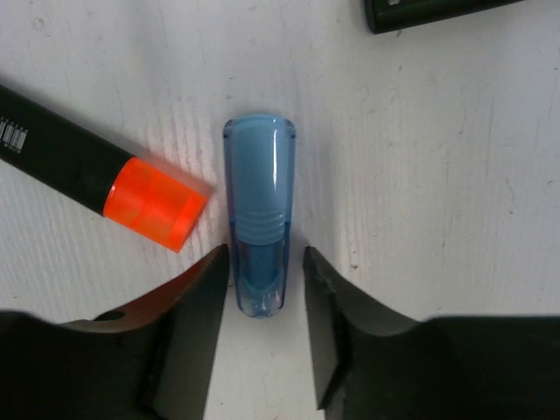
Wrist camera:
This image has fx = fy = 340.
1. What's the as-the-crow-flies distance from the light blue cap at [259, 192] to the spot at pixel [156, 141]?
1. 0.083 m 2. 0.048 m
2
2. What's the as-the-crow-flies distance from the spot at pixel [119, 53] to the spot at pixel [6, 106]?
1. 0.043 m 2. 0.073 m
1
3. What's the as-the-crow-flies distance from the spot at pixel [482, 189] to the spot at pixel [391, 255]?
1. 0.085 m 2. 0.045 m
2
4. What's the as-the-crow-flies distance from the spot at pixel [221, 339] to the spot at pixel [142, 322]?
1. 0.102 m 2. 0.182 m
1
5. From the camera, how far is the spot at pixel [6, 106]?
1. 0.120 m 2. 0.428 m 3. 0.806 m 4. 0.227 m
1
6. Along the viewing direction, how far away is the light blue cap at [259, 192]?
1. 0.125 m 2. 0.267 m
1
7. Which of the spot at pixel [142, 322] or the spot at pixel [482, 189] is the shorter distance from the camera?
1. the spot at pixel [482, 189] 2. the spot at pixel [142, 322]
2
